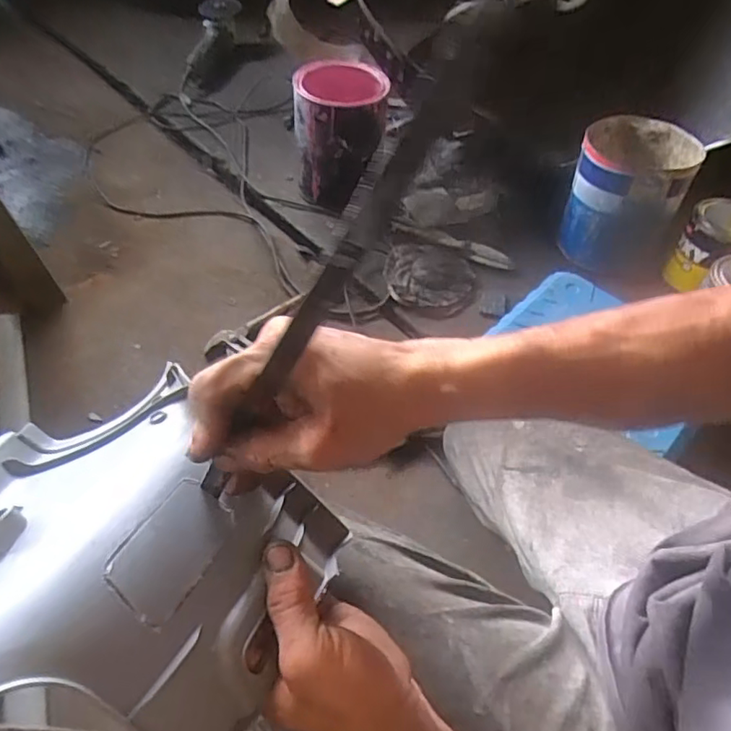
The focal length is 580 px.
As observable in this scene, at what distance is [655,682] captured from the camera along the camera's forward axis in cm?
33.0

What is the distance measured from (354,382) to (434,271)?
68.6 centimetres

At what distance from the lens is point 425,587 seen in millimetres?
368

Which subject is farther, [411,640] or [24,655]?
[411,640]

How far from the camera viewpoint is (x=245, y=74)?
122.8 centimetres

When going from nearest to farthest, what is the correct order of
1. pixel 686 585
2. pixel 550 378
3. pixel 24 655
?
pixel 24 655, pixel 550 378, pixel 686 585

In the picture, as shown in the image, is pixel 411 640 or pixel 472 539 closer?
pixel 411 640

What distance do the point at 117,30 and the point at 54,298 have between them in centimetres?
90.3

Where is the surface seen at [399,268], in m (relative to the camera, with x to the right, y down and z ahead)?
(0.054, -0.152, 0.910)

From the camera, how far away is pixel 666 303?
0.33 meters

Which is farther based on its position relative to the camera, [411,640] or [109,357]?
[109,357]

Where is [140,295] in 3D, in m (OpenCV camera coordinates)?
(-0.352, -0.109, 0.911)

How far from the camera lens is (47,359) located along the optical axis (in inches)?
32.45

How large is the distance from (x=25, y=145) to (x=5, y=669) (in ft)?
4.00

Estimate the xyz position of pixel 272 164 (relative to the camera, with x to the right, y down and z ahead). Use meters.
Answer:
(-0.179, -0.388, 1.121)

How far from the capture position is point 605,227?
907 millimetres

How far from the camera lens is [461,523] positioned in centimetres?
69.3

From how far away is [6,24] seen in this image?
4.159 feet

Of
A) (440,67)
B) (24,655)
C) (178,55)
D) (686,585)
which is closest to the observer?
(24,655)

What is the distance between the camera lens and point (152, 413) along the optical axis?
33.4 centimetres

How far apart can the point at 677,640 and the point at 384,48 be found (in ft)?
2.73

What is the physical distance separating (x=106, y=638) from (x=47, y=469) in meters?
0.12

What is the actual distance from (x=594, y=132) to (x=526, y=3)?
0.34 m
